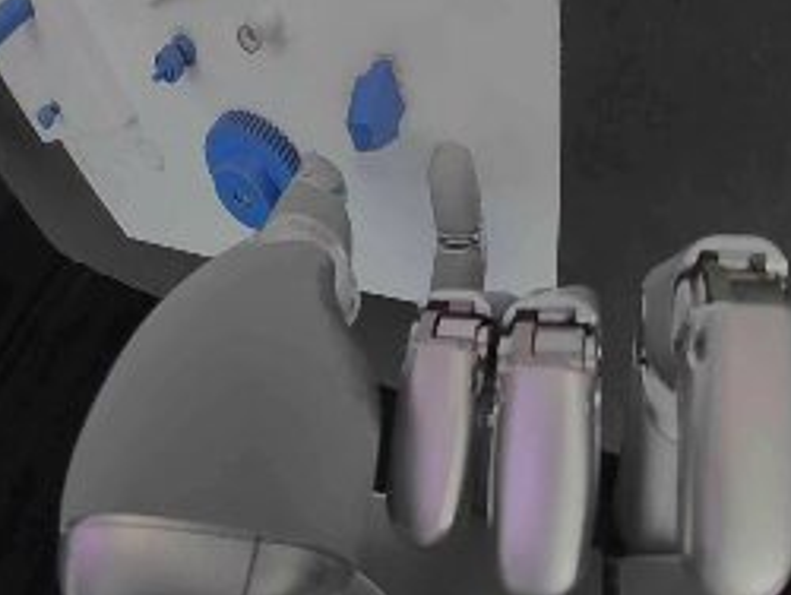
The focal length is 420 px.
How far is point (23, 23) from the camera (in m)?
0.19
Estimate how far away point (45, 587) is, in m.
0.55
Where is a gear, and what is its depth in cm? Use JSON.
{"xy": [254, 162], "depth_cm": 18.7}
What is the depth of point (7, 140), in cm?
37.9
